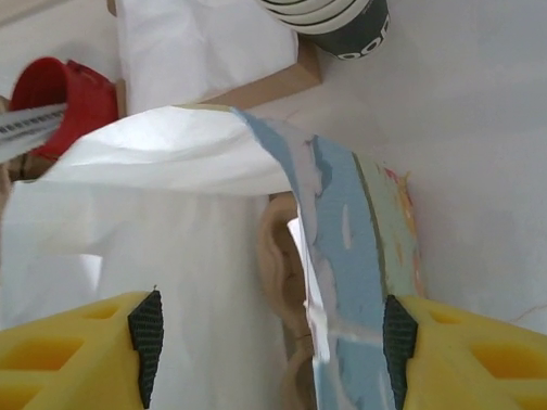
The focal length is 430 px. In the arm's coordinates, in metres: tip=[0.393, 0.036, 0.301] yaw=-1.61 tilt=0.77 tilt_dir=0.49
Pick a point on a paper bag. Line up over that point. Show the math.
Paper bag: pixel (158, 193)
Going straight down, the gripper lands at: (427, 258)
Error right in the image ≈ -0.133 m
Error up in the image ≈ 0.042 m
Image right, in the arm's axes = (cos(yaw), sin(yaw)) = (cos(-1.61), sin(-1.61)) = (-0.039, -0.999)
Image up, in the arm's axes = (-sin(yaw), cos(yaw)) = (0.999, -0.039)
Move = error right · image right + error up · image up = -0.133 · (-0.039, -0.999) + 0.042 · (0.999, -0.039) = (0.047, 0.131) m
Goal = tip + move = (0.393, 0.036) + (0.047, 0.131) = (0.440, 0.167) m
Distance to move = √(0.047² + 0.131²) = 0.139 m
Lined up to begin with (within 0.02 m)? 0.139 ≥ 0.02, so no
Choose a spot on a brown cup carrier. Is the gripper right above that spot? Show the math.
Brown cup carrier: pixel (277, 252)
Going straight down, the gripper lands at: (427, 258)
Error right in the image ≈ -0.113 m
Error up in the image ≈ 0.005 m
Image right, in the arm's axes = (cos(yaw), sin(yaw)) = (cos(-1.61), sin(-1.61)) = (-0.039, -0.999)
Image up, in the arm's axes = (-sin(yaw), cos(yaw)) = (0.999, -0.039)
Move = error right · image right + error up · image up = -0.113 · (-0.039, -0.999) + 0.005 · (0.999, -0.039) = (0.009, 0.113) m
Goal = tip + move = (0.393, 0.036) + (0.009, 0.113) = (0.402, 0.149) m
Distance to move = √(0.009² + 0.113²) = 0.113 m
Lined up (within 0.02 m)? 0.113 ≥ 0.02, so no
